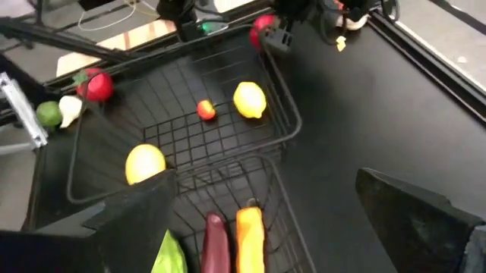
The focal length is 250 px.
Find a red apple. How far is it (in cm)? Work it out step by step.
Location: (206, 112)
Opposite edges: (206, 100), (206, 120)
Size in pixels = 120 - 100 = 20 px
True size ~ 3.6 cm
Depth = focal length * true size / size in pixels = 250 * 3.6 / 20 = 45.0 cm
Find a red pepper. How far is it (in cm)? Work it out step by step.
Location: (100, 84)
Opposite edges: (77, 90), (111, 80)
Size in pixels = sqrt((111 - 77)**2 + (90 - 80)**2) = 35 px
True size ~ 6.9 cm
Depth = focal length * true size / size in pixels = 250 * 6.9 / 35 = 49.3 cm
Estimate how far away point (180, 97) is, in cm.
51.8
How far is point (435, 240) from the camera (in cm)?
6.8
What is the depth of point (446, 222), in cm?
6.4
